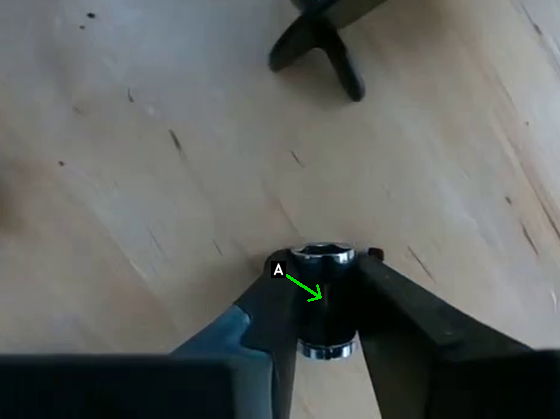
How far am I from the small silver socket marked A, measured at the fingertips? ~2.0 centimetres.
